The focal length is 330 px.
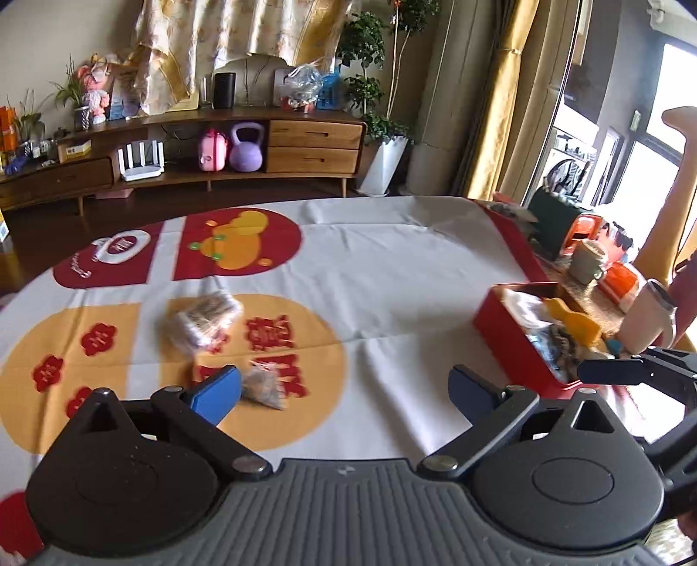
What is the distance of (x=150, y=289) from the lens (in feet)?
1.329

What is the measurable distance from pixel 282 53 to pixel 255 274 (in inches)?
59.99

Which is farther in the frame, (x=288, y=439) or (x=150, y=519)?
(x=288, y=439)

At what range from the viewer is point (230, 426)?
28.2 centimetres

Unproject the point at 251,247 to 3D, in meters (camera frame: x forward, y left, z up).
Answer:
(0.518, 0.154, 0.069)

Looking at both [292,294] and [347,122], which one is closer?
[292,294]

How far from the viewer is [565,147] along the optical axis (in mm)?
1683

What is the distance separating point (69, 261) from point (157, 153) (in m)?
1.385

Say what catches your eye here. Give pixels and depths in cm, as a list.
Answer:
- red box (522,335): 35.9 cm
- orange cloth (574,325): 38.9 cm
- wooden sideboard (261,144): 155.4 cm
- orange container (620,281): 57.5 cm

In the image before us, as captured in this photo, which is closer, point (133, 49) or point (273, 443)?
point (273, 443)

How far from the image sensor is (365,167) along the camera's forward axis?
1.831m

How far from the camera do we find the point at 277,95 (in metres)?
1.611

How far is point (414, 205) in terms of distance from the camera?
0.731 m

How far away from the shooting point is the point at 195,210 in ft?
5.000

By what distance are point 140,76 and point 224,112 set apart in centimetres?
54.3

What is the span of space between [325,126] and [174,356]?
154.9cm

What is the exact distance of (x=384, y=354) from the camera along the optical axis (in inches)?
15.07

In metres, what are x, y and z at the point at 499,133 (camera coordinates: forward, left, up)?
(1.535, -0.865, 0.882)
